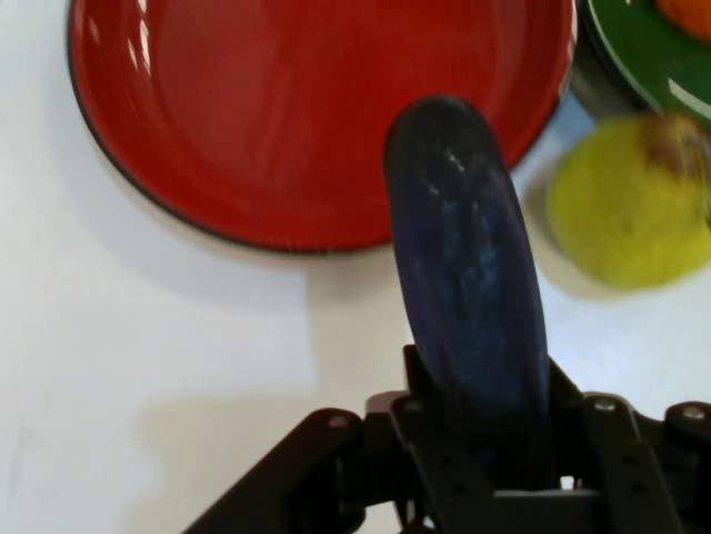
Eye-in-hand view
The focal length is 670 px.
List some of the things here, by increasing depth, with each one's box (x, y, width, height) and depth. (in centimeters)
1. yellow-green pear: [547, 115, 164, 173], 26.8 cm
2. green plate: [585, 0, 126, 127], 33.8 cm
3. red plate: [69, 0, 505, 250], 34.9 cm

